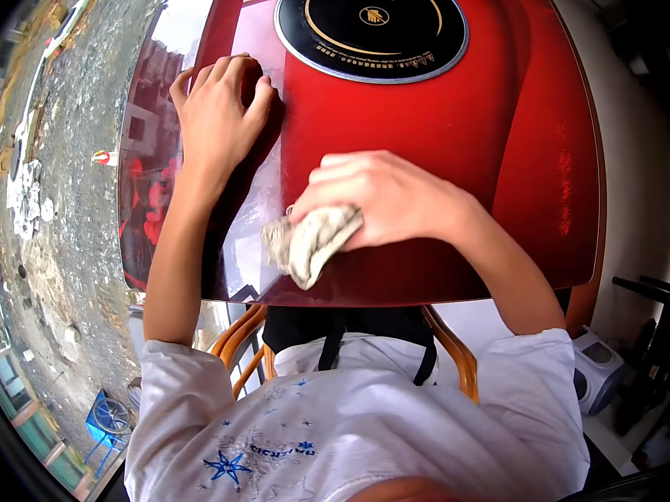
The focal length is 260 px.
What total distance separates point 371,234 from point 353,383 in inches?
9.20

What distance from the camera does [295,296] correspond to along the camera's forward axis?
53.1cm

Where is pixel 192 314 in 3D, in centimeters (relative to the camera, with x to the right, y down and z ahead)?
(-18.2, 8.3, 28.8)

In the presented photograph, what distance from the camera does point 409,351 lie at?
483 millimetres

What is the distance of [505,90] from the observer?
23.6 cm

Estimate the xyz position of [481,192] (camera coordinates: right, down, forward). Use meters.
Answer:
(0.176, -0.069, 0.270)

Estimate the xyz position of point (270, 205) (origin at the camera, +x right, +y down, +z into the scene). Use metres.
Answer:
(-0.072, -0.051, 0.280)

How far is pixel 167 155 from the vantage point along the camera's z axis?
272 mm

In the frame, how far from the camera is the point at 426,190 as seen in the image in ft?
0.68

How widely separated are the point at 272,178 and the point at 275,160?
2.2 cm

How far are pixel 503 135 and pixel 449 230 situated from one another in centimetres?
17.5

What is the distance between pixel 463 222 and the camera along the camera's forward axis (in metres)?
0.21

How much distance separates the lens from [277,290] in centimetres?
52.1

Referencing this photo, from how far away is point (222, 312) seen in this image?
2.921 feet

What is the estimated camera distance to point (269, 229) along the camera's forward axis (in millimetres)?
249
